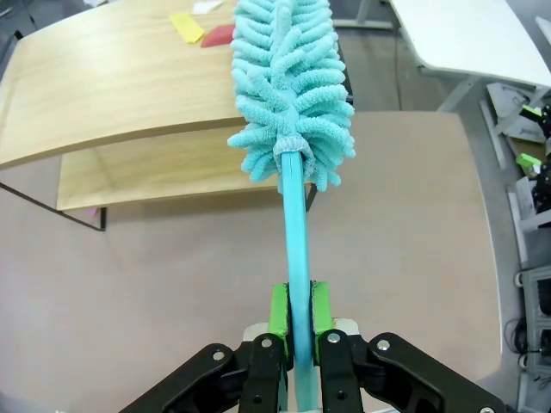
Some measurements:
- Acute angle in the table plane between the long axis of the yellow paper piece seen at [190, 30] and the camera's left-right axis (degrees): 57
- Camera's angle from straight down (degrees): 14
